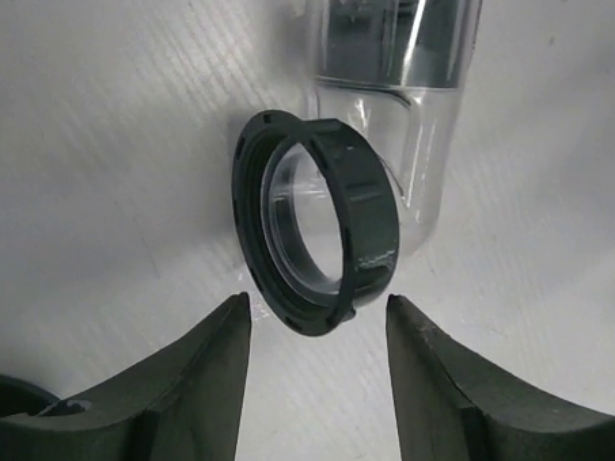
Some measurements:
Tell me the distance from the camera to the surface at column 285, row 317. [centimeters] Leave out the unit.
16.9
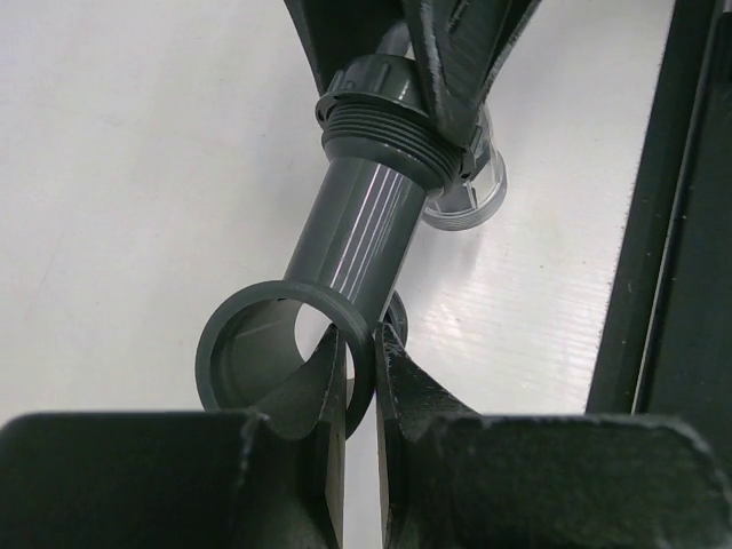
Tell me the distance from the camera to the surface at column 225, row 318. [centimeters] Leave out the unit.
14.2
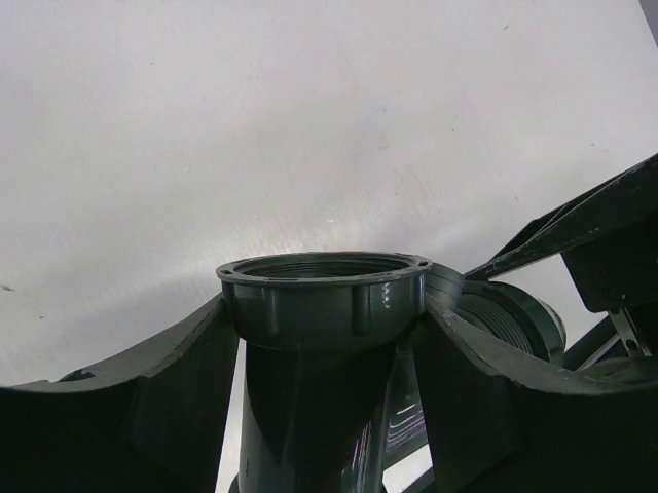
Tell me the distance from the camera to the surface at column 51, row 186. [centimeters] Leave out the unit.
26.3
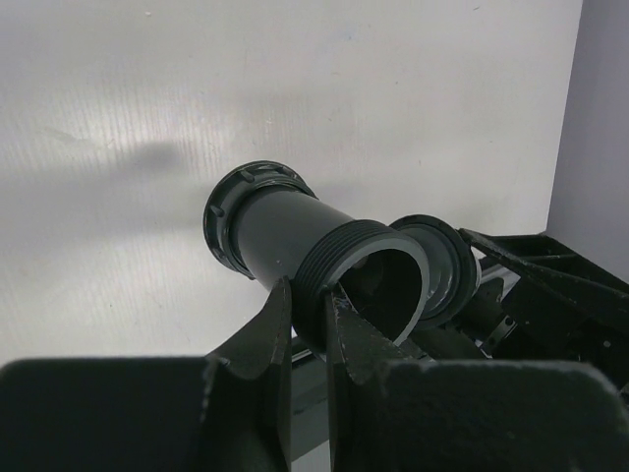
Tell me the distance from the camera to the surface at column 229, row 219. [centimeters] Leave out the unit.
18.7
